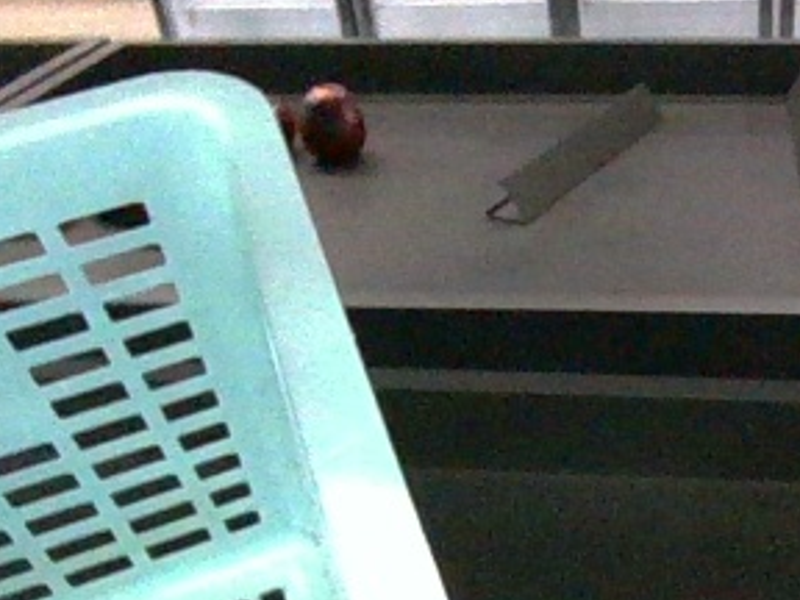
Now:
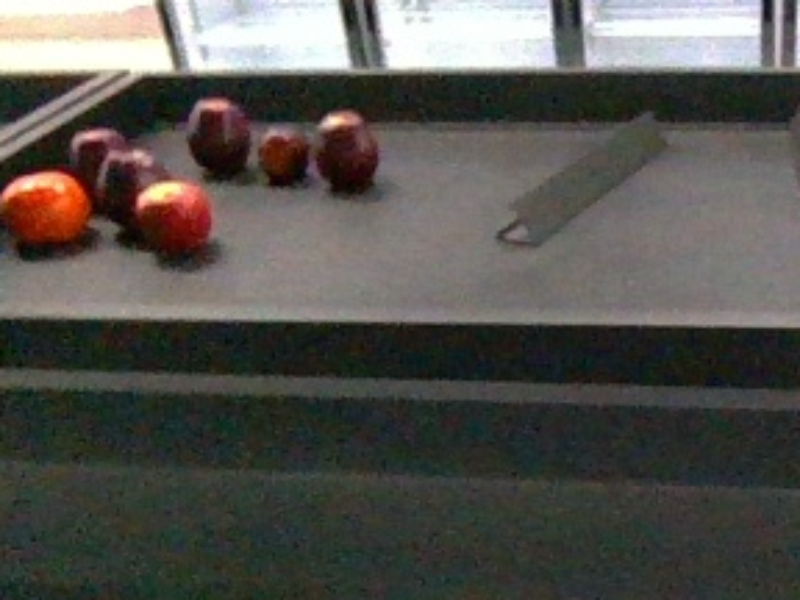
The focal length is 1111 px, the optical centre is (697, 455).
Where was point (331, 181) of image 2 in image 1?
[317, 156]
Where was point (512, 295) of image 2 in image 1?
[503, 277]
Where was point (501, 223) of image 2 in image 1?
[491, 201]
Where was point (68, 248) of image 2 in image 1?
hidden
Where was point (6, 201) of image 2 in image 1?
out of view
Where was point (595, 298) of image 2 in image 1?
[589, 280]
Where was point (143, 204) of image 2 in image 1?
hidden
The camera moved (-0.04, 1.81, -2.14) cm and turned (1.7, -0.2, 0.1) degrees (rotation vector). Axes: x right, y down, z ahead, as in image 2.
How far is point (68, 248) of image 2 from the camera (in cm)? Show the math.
Same point in image 1: hidden, so can't triangulate
Depth by eye ≈ 122.6 cm
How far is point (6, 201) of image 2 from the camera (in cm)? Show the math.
Same point in image 1: out of view, so can't triangulate
Depth by eye ≈ 122.7 cm
